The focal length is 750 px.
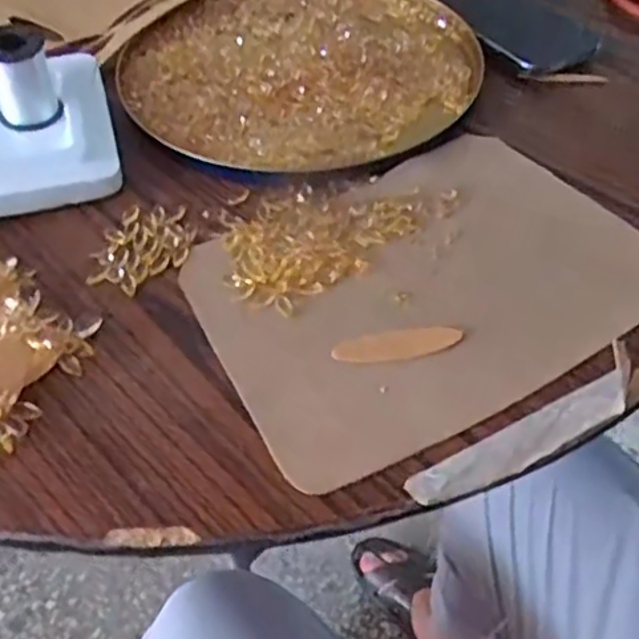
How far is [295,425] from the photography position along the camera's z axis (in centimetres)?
39.1

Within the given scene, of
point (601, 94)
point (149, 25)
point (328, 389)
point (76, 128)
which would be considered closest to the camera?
point (328, 389)

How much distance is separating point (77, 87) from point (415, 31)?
26.3 centimetres

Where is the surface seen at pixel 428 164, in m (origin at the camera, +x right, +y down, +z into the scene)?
(0.074, -0.106, 0.513)

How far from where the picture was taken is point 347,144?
521 mm

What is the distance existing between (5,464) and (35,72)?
10.67 inches

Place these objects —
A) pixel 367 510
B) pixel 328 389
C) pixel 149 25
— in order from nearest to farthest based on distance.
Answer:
pixel 367 510, pixel 328 389, pixel 149 25

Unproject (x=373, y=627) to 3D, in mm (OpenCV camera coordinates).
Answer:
(73, 413, 1012)

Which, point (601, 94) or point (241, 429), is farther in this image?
point (601, 94)

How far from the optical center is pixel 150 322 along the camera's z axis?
0.436m

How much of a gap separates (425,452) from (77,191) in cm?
27.6

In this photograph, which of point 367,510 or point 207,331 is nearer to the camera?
point 367,510

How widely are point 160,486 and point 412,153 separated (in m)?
0.283

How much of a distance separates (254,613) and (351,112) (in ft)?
1.193

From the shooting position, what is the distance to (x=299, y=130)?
0.528 m

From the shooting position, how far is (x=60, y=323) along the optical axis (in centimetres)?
42.0

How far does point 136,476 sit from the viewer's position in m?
0.374

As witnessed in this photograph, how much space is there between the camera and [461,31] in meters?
0.592

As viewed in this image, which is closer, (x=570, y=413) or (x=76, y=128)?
(x=570, y=413)

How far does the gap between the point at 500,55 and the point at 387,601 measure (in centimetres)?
71.6

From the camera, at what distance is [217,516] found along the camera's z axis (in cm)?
35.8

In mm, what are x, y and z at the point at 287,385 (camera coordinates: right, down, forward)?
(-17, 35, 403)

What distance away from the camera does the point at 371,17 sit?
61.0 cm
